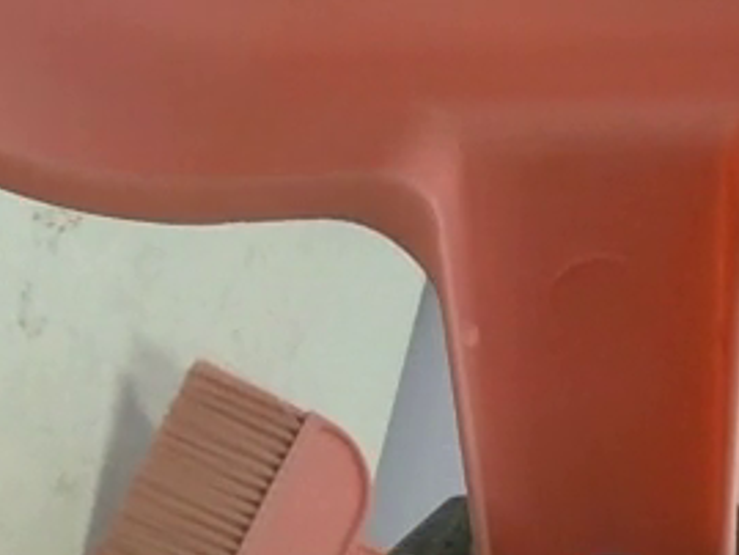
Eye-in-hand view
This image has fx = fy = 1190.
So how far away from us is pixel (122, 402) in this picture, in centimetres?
64.9
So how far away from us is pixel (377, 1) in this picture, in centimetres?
11.8
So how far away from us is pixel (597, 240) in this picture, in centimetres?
10.2
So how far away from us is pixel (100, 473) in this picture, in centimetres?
63.3
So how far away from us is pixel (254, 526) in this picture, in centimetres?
62.4
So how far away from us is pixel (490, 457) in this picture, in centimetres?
11.0
